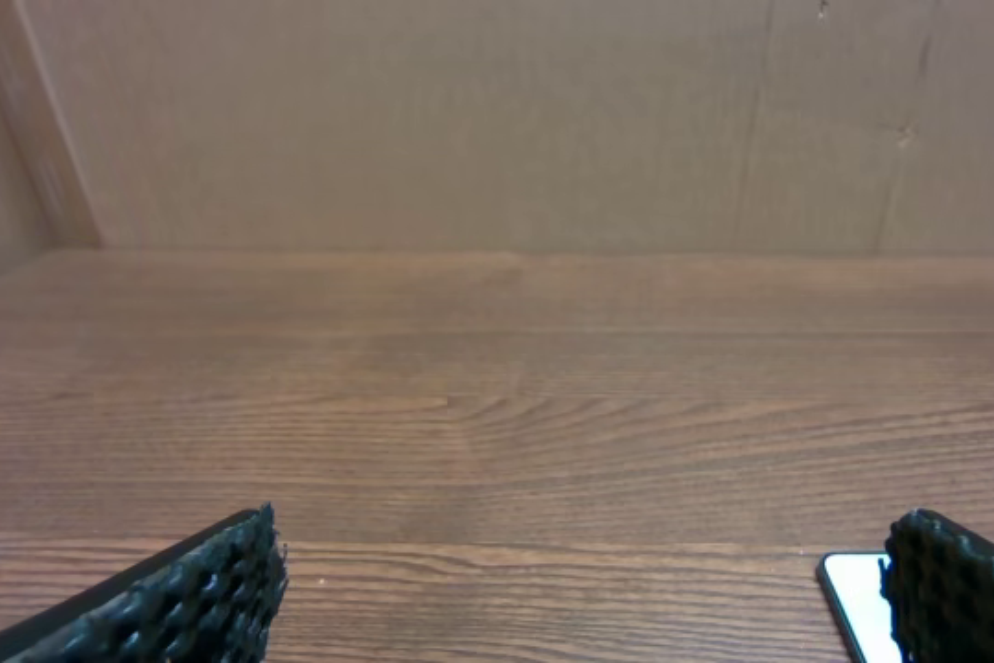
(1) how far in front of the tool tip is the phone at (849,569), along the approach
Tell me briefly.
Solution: 0.130 meters more.
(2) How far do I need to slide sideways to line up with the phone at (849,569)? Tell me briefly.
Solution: 0.133 meters to the right or so.
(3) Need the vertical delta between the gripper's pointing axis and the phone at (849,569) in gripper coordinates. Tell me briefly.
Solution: Moving 0.150 meters down aligns it.
